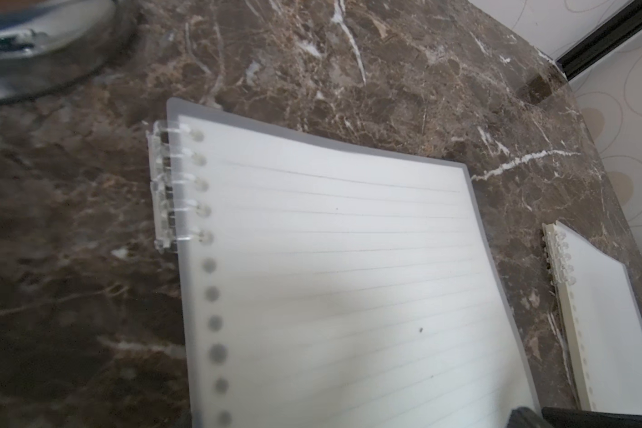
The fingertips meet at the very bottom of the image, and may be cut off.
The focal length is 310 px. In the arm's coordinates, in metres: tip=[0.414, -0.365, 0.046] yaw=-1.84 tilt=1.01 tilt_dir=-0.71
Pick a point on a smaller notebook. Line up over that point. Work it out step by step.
Smaller notebook: pixel (605, 320)
Going straight down, the gripper lands at: (312, 419)
Error right in the image ≈ 0.276 m
Error up in the image ≈ 0.062 m
Image right, in the arm's axes = (cos(yaw), sin(yaw)) = (cos(-1.84), sin(-1.84)) = (-0.266, -0.964)
Image up, in the arm's axes = (-sin(yaw), cos(yaw)) = (0.964, -0.266)
Move = error right × image right + error up × image up = 0.276 × (-0.266, -0.964) + 0.062 × (0.964, -0.266) = (-0.014, -0.283) m
Goal = tip + move = (0.414, -0.365) + (-0.014, -0.283) = (0.400, -0.648) m
Distance to move = √((-0.014)² + (-0.283)²) = 0.283 m
Already lined up (within 0.02 m)? 0.283 ≥ 0.02, so no
